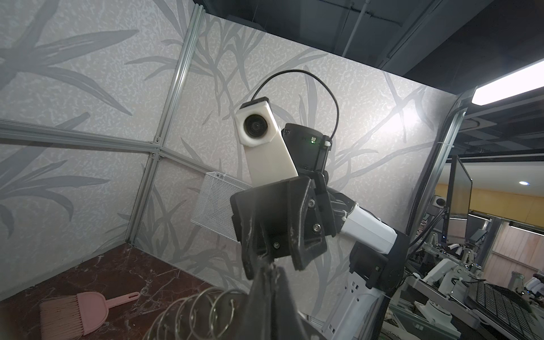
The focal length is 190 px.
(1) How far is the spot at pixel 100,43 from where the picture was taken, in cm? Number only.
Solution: 50.5
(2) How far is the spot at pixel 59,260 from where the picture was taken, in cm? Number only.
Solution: 57.7
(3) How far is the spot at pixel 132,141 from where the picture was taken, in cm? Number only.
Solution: 67.3
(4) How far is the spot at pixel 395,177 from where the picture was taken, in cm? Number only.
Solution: 71.9
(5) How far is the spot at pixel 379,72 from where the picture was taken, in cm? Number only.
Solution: 71.7
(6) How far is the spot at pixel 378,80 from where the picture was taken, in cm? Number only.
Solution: 71.8
